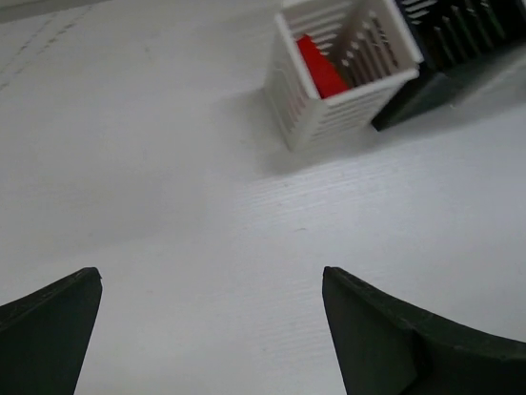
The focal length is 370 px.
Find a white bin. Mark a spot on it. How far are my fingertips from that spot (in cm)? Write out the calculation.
Where the fingertips would meet: at (209, 275), depth: about 14.9 cm
White bin: at (364, 35), depth: about 30.2 cm
Ahead = object depth - fingertip depth = 30.2 - 14.9 = 15.3 cm
Right of the fingertips: about 12.1 cm
Down from the fingertips: about -17.8 cm
Distance = sqrt(ahead^2 + right^2 + down^2) = sqrt(15.3^2 + 12.1^2 + (-17.8)^2) = 26.4 cm
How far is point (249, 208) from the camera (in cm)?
35.1
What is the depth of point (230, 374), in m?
0.333
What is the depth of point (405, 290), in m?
0.341
